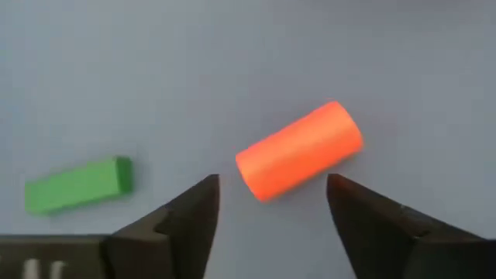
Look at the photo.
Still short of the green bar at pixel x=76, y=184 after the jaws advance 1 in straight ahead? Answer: Yes.
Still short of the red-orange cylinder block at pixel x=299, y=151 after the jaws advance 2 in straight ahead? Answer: No.
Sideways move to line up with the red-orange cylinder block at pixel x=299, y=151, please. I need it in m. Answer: 0.015 m right.
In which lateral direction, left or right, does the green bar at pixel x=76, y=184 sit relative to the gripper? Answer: Left.
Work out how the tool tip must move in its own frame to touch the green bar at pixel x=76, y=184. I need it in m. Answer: 0.131 m left / 0.034 m down / 0.055 m forward.
